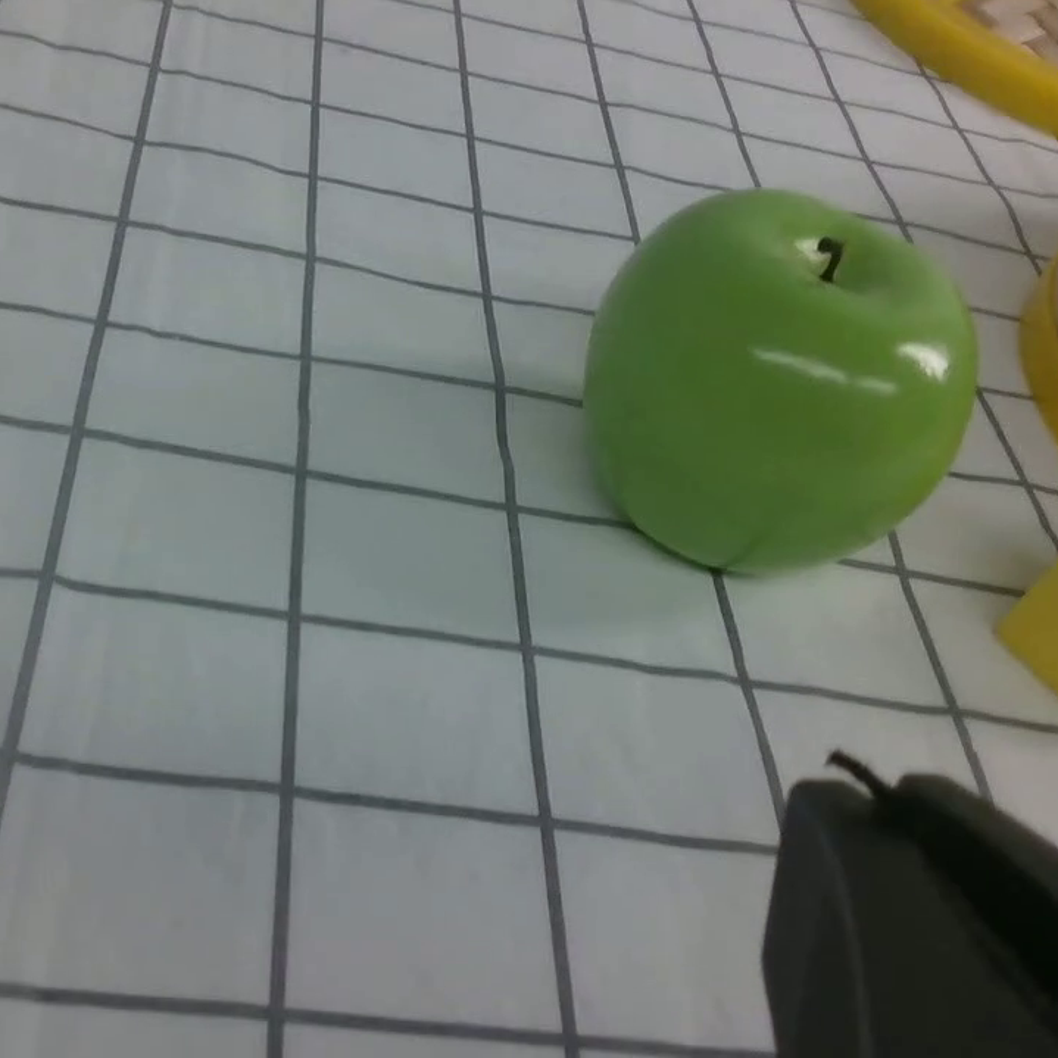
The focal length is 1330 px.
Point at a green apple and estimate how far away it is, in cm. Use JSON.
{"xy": [785, 342], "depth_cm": 25.4}
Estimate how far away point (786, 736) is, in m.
0.270
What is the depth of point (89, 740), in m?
0.231
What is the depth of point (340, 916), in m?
0.220
